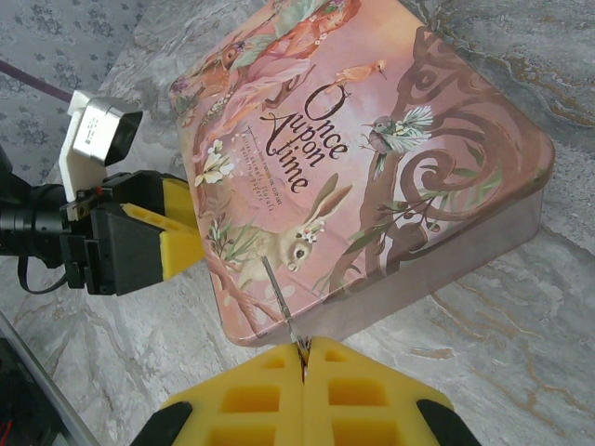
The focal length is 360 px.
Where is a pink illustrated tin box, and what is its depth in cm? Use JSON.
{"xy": [351, 157], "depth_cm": 19.4}
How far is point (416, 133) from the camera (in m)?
0.18
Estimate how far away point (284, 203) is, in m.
0.20
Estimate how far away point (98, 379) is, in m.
0.35
